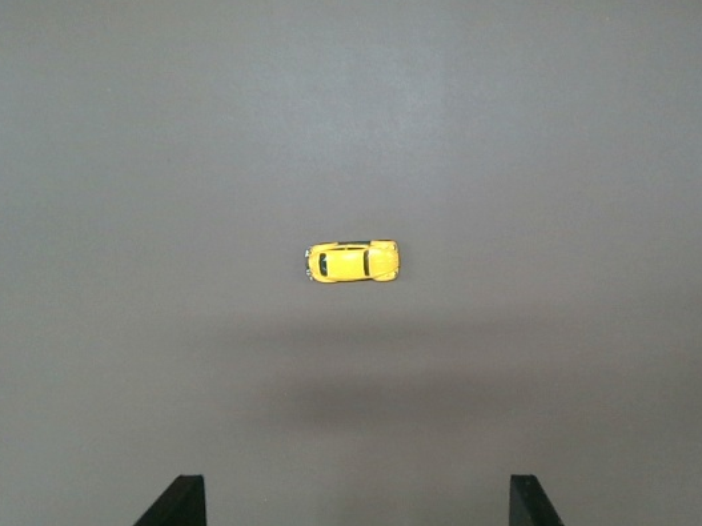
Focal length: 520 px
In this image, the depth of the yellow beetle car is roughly 23.1 in.
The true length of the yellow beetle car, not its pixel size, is 4.2 in.
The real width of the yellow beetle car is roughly 1.7 in.
